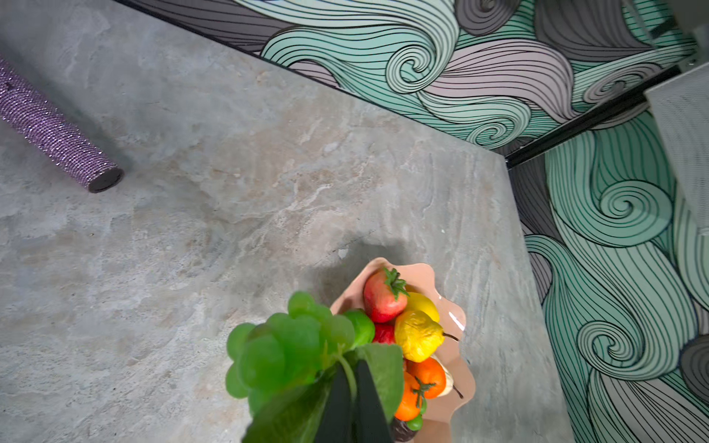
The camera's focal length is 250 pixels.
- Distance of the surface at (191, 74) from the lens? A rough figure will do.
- About 36 centimeters.
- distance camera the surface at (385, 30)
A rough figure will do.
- I'd say 43 centimeters.
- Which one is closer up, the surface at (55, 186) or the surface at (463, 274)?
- The surface at (55, 186) is nearer.
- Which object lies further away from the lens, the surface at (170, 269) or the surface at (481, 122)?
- the surface at (481, 122)
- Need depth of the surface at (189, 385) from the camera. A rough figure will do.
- Roughly 27 centimeters.
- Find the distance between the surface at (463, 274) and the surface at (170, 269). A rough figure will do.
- About 51 centimeters apart.
